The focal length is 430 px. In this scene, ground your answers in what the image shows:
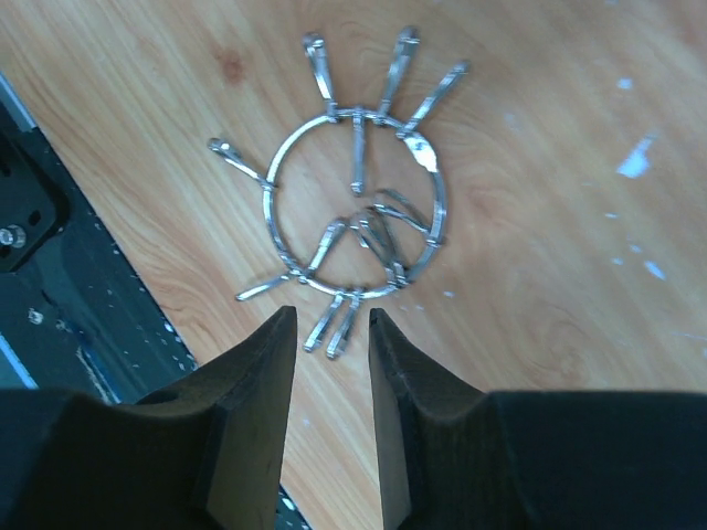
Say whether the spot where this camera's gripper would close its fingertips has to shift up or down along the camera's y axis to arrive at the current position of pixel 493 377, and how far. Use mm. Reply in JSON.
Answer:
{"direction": "down", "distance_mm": 32}

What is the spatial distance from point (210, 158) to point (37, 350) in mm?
182

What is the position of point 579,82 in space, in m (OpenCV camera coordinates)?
(0.085, -0.067, 0.158)

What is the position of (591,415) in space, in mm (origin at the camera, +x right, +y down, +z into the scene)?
(18, 12, 32)

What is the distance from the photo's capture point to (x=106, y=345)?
0.839 feet

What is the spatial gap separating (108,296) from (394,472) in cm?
22.9

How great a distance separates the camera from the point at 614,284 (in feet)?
0.553

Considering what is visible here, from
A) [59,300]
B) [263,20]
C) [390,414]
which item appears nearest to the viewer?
[390,414]

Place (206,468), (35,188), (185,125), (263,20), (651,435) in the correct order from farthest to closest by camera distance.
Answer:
(35,188) > (185,125) > (263,20) > (206,468) > (651,435)

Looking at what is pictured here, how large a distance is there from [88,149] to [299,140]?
12.5 centimetres

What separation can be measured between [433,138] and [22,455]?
17.1 cm

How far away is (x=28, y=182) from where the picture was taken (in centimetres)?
23.8

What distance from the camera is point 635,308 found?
0.551 ft

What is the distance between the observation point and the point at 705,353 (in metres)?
0.164

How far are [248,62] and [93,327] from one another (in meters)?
0.180

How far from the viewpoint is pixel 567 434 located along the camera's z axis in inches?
1.23

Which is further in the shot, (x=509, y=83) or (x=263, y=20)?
(x=263, y=20)

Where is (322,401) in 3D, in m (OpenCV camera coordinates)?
(-0.014, 0.071, 0.220)

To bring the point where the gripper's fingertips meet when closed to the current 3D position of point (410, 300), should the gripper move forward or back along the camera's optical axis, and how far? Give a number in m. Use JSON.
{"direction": "forward", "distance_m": 0.046}

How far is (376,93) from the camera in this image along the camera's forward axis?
0.594 ft

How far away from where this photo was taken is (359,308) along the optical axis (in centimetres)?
20.4

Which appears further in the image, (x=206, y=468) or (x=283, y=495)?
(x=283, y=495)

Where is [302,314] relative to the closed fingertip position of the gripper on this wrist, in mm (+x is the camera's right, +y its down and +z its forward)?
(-17, 6, 64)

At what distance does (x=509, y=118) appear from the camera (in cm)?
16.8

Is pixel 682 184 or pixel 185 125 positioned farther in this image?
pixel 185 125

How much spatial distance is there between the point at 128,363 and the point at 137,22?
18.6 cm

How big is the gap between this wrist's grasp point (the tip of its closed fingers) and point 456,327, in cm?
6.9
